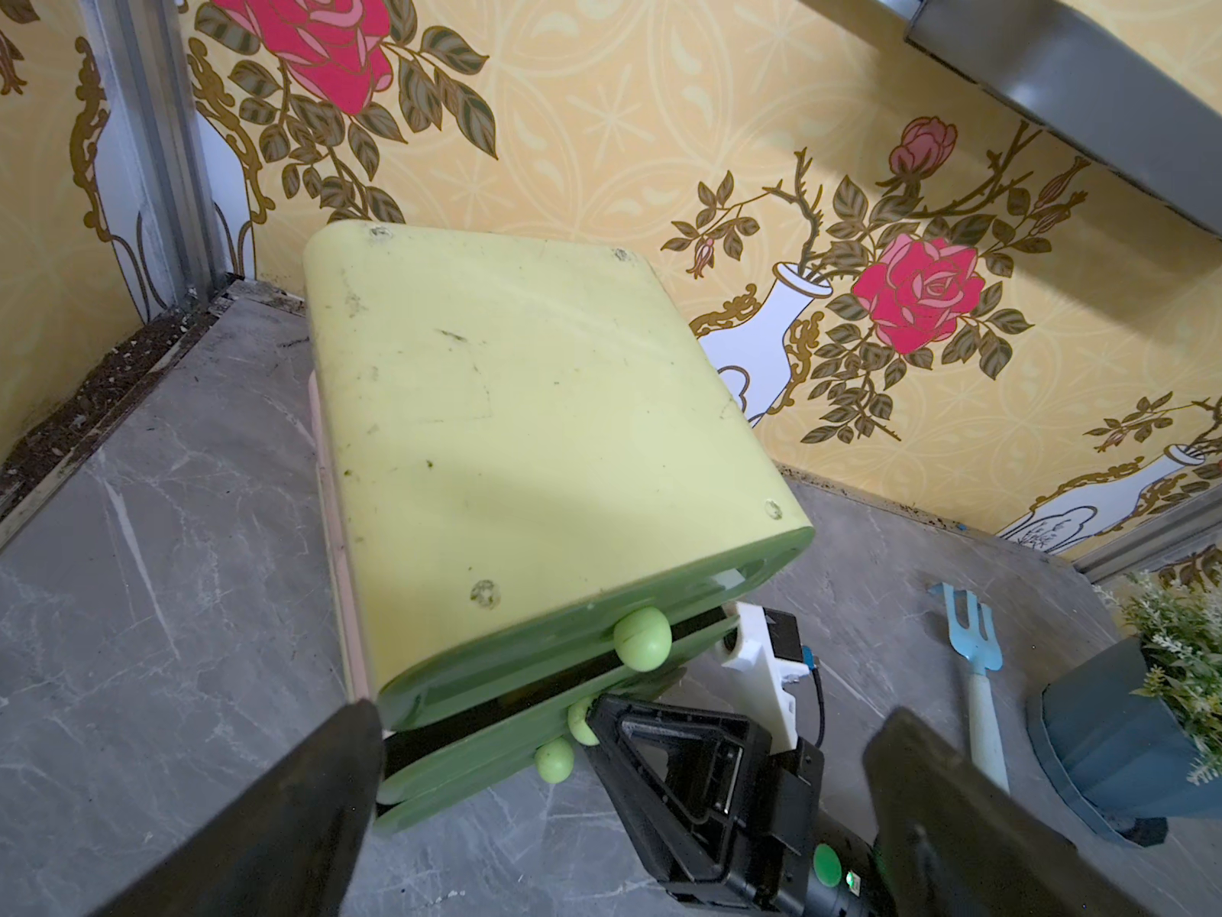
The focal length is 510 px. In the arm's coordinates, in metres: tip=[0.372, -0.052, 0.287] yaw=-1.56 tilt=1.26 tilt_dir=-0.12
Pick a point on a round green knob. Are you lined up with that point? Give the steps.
Round green knob: pixel (644, 632)
Spot straight below the gripper: (427, 887)
Gap right in the image ≈ 0.042 m
Gap up in the image ≈ 0.057 m
Image right, in the arm's axes = (cos(yaw), sin(yaw)) = (cos(-1.56), sin(-1.56)) = (0.011, -1.000)
Image up, in the arm's axes = (-sin(yaw), cos(yaw)) = (1.000, 0.011)
Move = gap right * image right + gap up * image up = 0.042 * (0.011, -1.000) + 0.057 * (1.000, 0.011) = (0.057, -0.041) m
Target = tip + move = (0.372, -0.052) + (0.057, -0.041) = (0.429, -0.093) m
Length of the move = sqrt(0.057^2 + (-0.041)^2) = 0.070 m
Lined up (within 0.02 m)? 0.070 >= 0.02, so no
